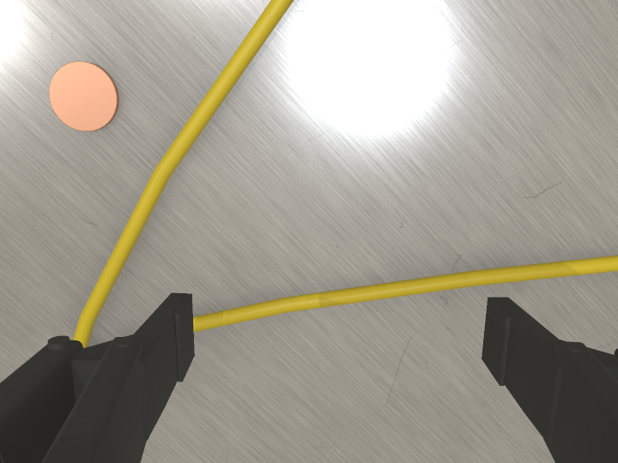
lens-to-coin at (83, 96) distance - 163 millimetres
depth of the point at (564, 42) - 159 millimetres
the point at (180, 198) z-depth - 173 millimetres
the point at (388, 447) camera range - 197 millimetres
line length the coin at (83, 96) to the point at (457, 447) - 180 millimetres
